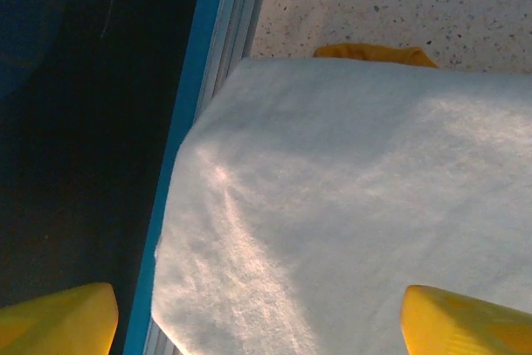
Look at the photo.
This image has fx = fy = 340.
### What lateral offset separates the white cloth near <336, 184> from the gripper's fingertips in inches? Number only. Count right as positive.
1.6

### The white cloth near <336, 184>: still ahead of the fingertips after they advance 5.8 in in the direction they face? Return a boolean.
false

